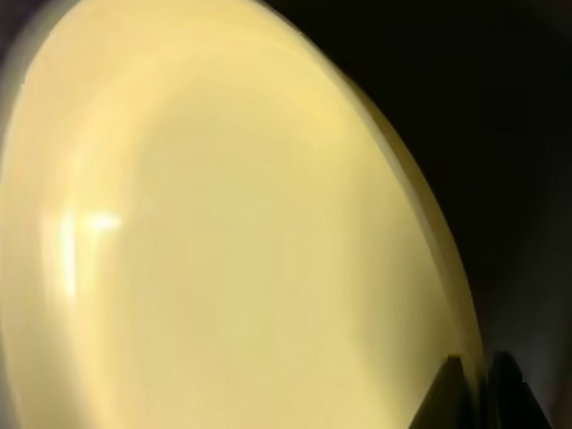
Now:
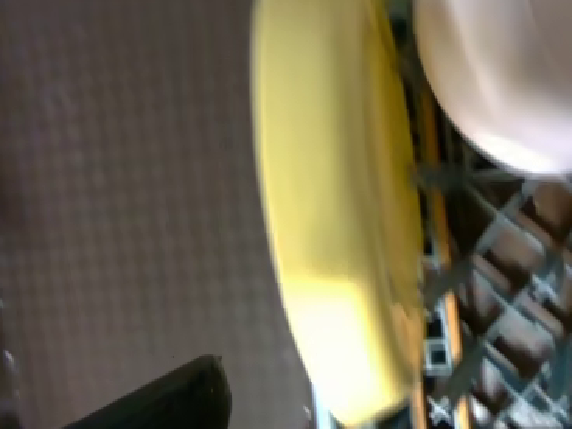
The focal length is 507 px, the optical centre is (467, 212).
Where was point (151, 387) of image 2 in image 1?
on the gripper
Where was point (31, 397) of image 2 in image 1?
out of view
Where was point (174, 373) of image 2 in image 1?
on the gripper
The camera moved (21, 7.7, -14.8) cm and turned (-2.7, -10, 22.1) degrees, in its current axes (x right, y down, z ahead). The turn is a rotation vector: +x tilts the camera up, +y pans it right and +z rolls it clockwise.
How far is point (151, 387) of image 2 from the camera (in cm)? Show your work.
Match in image 1: it moves with the camera, so can't triangulate
Depth ≈ 7.6 cm
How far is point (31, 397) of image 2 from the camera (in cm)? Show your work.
Match in image 1: out of view, so can't triangulate
Depth ≈ 40.6 cm
